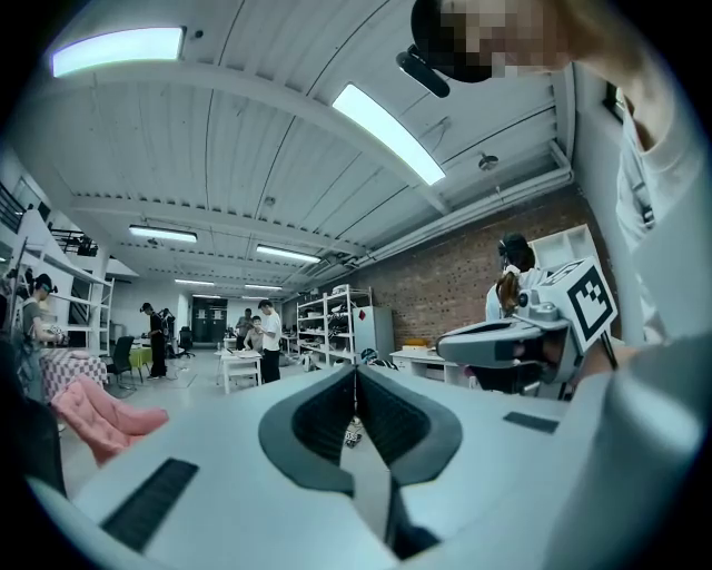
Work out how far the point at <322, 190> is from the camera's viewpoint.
~1.99 m.
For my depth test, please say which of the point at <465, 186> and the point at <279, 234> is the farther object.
The point at <279, 234>.
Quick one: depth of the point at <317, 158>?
~1.51 m.
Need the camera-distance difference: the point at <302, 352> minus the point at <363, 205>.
~3.00 m.
